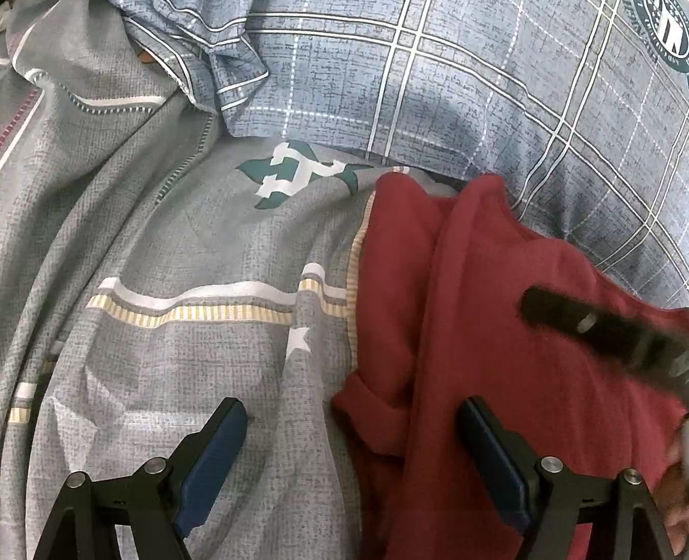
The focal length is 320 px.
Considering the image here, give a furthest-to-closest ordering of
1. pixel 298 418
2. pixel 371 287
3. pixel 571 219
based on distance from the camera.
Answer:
pixel 571 219 → pixel 371 287 → pixel 298 418

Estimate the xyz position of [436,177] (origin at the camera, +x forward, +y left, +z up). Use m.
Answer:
(0.268, -0.082, 0.094)

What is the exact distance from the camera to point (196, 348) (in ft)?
0.422

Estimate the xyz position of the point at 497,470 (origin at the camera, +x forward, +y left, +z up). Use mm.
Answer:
(70, -44, -53)

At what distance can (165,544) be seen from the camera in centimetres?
4.1

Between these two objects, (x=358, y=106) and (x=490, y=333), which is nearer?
(x=490, y=333)

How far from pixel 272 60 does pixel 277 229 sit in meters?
0.171

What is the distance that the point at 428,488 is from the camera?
0.300ft

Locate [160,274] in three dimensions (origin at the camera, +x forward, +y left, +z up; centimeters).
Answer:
(15.2, 10.0, 0.5)

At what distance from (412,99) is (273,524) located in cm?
28.3

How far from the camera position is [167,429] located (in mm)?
109

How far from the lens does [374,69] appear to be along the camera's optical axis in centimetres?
21.4

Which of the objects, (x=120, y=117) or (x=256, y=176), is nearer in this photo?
(x=120, y=117)

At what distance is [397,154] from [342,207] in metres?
0.103

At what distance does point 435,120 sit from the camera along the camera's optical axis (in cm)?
23.3

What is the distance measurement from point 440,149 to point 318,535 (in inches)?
10.92

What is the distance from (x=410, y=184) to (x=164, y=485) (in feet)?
0.660

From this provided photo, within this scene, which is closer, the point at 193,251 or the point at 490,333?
the point at 490,333

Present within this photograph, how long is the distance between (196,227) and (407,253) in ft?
0.411

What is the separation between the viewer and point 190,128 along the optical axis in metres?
0.201

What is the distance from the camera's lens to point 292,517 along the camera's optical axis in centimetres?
8.2

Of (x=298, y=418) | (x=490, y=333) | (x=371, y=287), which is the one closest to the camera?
(x=298, y=418)

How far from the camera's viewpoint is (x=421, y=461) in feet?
0.319
